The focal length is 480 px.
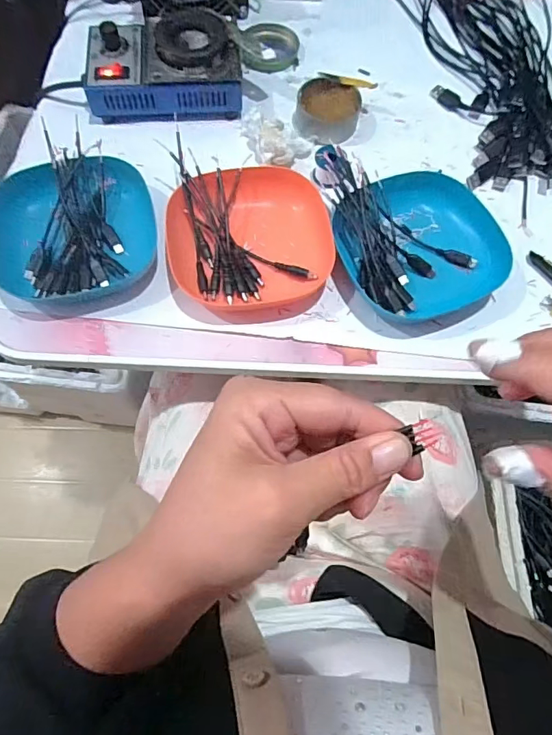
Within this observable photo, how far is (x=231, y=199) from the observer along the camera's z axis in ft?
1.41

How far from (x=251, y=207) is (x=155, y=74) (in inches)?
6.34

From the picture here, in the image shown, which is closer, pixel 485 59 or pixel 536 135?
pixel 536 135

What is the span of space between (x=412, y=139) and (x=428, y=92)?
0.07 m

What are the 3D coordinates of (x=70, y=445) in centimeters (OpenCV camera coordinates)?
(-39.1, 15.0, 91.3)

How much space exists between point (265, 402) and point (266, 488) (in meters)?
0.03

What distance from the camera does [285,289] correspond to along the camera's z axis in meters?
0.41

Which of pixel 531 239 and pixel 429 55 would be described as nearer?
pixel 531 239

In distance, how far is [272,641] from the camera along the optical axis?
0.29 m

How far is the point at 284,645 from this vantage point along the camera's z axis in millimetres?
293

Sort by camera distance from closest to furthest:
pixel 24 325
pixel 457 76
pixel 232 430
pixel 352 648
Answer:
pixel 232 430, pixel 352 648, pixel 24 325, pixel 457 76

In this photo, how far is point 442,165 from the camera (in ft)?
1.58

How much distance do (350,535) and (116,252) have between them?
32.8 cm

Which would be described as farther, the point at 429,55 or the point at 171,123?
the point at 429,55

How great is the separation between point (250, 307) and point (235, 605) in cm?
22.9

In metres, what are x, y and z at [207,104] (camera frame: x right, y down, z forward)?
(-0.068, -0.264, 0.479)

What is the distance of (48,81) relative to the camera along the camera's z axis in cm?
51.4

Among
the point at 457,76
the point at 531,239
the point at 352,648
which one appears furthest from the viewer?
the point at 457,76

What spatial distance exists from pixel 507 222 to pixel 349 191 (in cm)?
16.1

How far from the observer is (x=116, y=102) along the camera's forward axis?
467 mm

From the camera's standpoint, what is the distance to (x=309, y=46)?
0.54 meters

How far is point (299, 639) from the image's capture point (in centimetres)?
30.1

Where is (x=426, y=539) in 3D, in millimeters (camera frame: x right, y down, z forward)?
(129, 147, 410)
